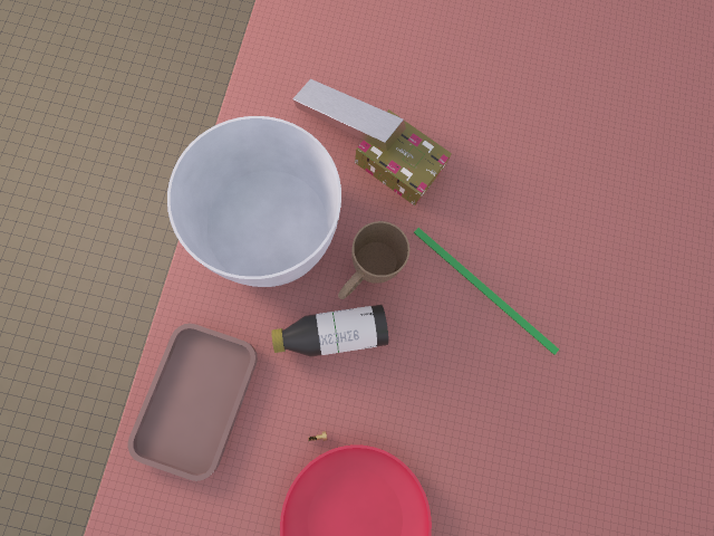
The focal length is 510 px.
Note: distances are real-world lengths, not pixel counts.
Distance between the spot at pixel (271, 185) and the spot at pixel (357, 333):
25 cm
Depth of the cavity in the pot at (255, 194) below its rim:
12 cm
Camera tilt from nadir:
13°
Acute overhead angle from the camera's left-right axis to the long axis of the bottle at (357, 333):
9°
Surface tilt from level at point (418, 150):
0°
